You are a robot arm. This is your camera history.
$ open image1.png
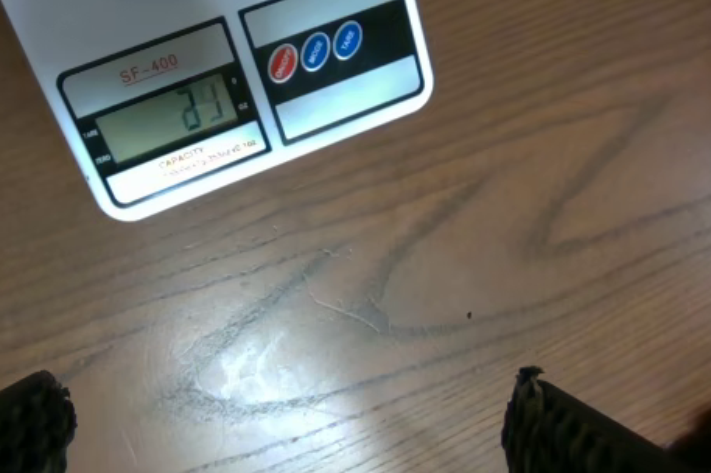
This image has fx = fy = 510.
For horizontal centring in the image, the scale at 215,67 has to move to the right.
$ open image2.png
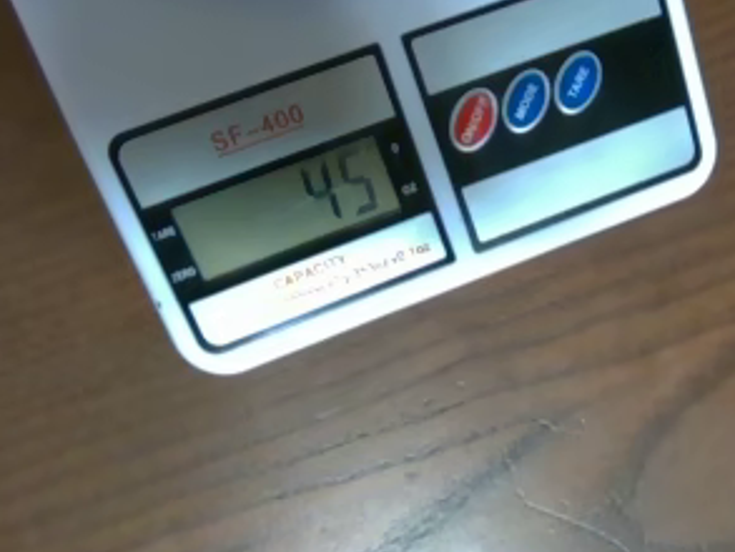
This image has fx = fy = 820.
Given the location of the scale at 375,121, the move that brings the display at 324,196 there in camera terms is 1.2 cm to the right, 1.8 cm up and 0.2 cm back.
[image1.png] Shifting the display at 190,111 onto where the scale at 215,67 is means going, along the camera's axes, 1.0 cm to the right, 1.7 cm up and 0.2 cm back.
